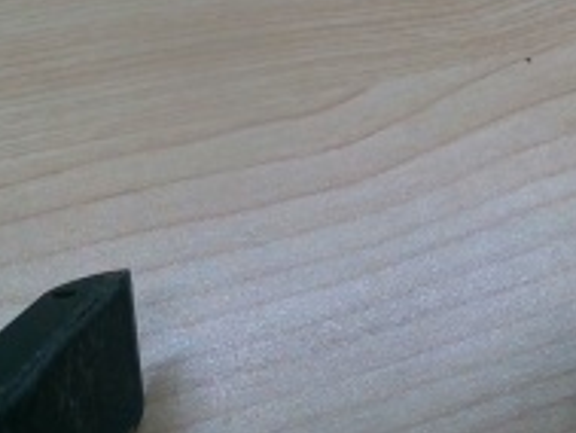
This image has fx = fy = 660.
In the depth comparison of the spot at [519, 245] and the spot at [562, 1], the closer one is the spot at [519, 245].
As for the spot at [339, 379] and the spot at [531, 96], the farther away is the spot at [531, 96].
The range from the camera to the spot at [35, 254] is 4.7 inches.
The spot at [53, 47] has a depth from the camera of 5.8 inches.
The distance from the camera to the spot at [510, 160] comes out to 4.9 inches.
